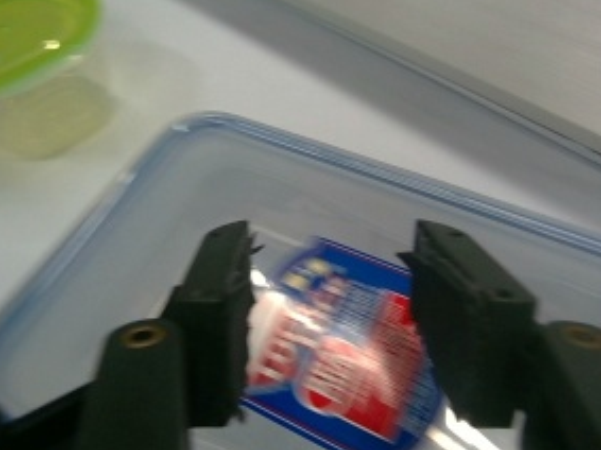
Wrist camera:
What's the camera's distance to the point at [593, 330]?
Its depth is about 2.7 inches.
the point at [504, 391] vs the point at [37, 147], which is further away
It would be the point at [37, 147].
Depth estimate for the point at [113, 18], please.
13.3 inches or so.
Report the depth value at the point at [134, 105].
11.1 inches.
I'd like the distance from the camera to the point at [597, 166].
Somewhere near 9.2 inches.
Can you tell how far the point at [481, 347] is from the camera?
About 2.9 inches.
